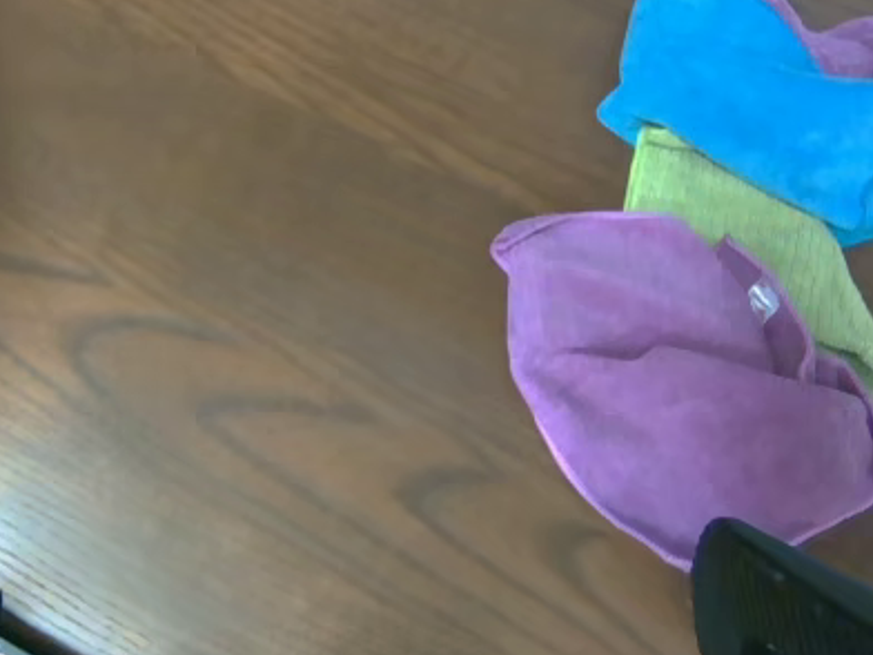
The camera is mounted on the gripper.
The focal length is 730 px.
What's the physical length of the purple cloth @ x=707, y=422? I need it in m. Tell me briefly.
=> The object referred to as the purple cloth @ x=707, y=422 is roughly 0.250 meters long.
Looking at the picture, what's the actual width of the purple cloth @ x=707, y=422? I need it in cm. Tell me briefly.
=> The width of the purple cloth @ x=707, y=422 is 17.6 centimeters.
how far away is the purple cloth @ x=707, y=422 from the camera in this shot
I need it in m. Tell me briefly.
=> The purple cloth @ x=707, y=422 is at a depth of 0.436 meters.
